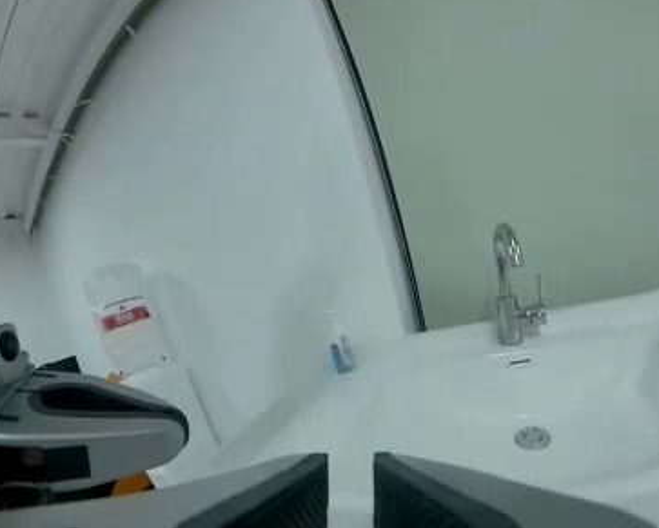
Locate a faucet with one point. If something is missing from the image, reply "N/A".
(507,300)
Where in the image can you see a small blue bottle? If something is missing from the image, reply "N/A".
(342,352)
